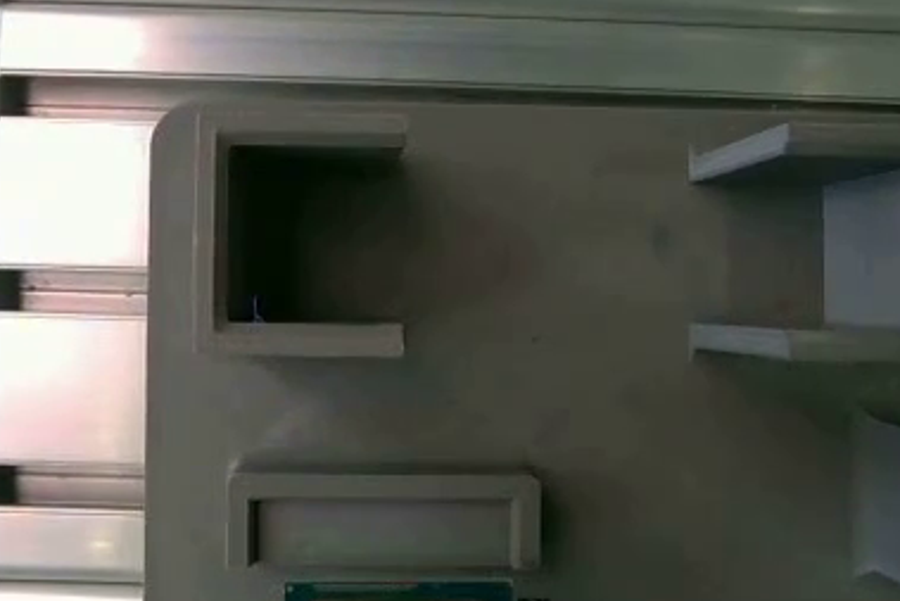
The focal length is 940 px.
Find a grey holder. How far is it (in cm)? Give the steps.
Pixel: (898, 231)
Edges: (837, 124), (837, 359)
Size in the image = 359 − 124 = 235 px
True size ≈ 3.8 cm
Depth = focal length × true size ÷ size in the image = 940 × 3.8 ÷ 235 = 15.2 cm
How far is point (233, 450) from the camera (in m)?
0.184
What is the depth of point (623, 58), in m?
0.194
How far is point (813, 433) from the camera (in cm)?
18.8
